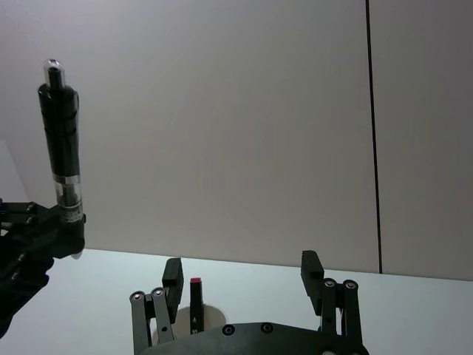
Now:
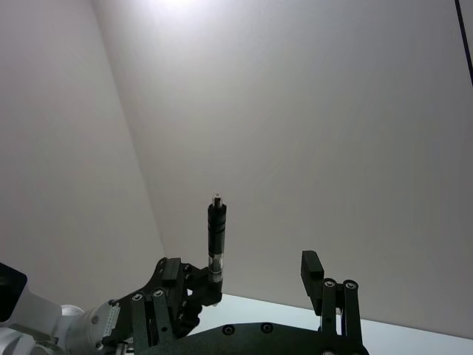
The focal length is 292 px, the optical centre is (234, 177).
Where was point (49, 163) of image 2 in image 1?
out of view
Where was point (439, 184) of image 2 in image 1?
[330, 131]
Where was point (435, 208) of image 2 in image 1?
[324, 154]
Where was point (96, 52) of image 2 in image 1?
out of view
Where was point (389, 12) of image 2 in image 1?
out of view
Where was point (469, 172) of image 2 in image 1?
[355, 120]
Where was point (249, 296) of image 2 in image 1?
[139, 252]
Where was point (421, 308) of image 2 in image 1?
[303, 248]
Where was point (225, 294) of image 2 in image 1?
[111, 252]
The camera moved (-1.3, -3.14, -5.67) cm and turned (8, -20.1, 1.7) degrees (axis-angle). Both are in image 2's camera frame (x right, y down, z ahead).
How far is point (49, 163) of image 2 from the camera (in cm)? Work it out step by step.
Match in image 1: out of view, so can't triangulate
Depth by eye ~ 72.1 cm
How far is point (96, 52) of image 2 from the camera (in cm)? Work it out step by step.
Match in image 1: out of view, so can't triangulate
Depth by eye ~ 84.8 cm
